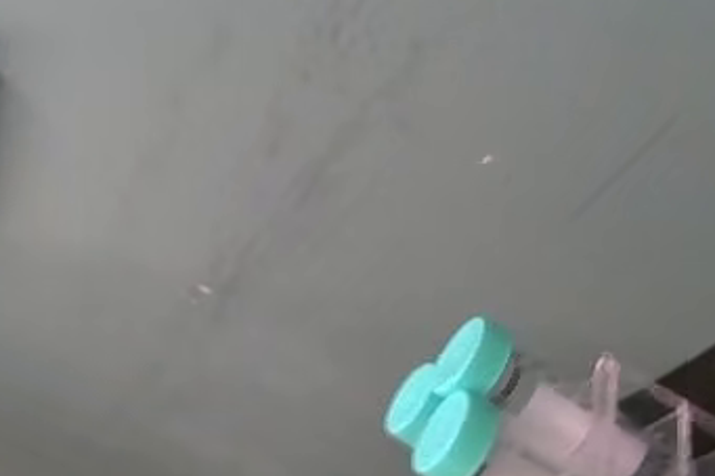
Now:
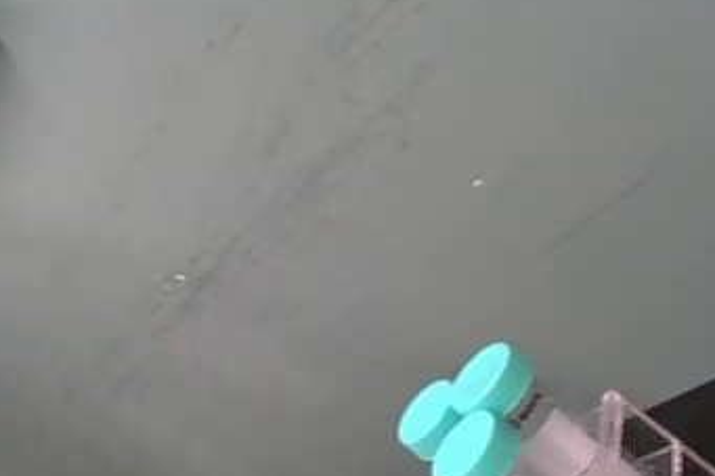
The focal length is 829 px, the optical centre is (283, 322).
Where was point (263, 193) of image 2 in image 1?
[272, 195]
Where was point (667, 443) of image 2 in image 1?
[674, 407]
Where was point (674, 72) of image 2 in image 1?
[674, 18]
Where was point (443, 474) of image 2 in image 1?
[423, 461]
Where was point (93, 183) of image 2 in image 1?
[106, 203]
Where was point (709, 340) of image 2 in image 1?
out of view
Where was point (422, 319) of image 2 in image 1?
[449, 306]
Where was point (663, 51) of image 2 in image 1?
out of view
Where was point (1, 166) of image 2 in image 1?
[16, 197]
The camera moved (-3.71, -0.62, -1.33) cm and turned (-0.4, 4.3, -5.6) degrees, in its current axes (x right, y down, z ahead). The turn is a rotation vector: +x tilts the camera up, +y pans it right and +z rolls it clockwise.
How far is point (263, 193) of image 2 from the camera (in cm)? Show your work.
Same point in image 1: (272, 195)
Lens distortion: small
With the camera's turn undone = (272, 195) rotated by (0.4, -4.3, 5.6) degrees = (222, 185)
Disparity in x = 222 − 263 = -41 px
Pixels from centre = 222 − 283 = -61 px
Depth = (focal length × move right − pixels from centre × move ahead) ÷ disparity = (829 × (-3.71) − (-61) × (-1.33)) ÷ (-41) = (-3075.59 − 81.13) ÷ (-41) = -3156.72 ÷ (-41) = 77.0 cm
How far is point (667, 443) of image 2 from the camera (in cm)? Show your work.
Same point in image 1: (674, 407)
Lens distortion: small
With the camera's turn undone = (674, 407) rotated by (0.4, -4.3, 5.6) degrees = (591, 432)
Disparity in x = 591 − 667 = -76 px
Pixels from centre = 591 − 283 = 308 px
Depth = (focal length × move right − pixels from centre × move ahead) ÷ disparity = (829 × (-3.71) − 308 × (-1.33)) ÷ (-76) = (-3075.59 − (-409.64)) ÷ (-76) = -2665.95 ÷ (-76) = 35.1 cm
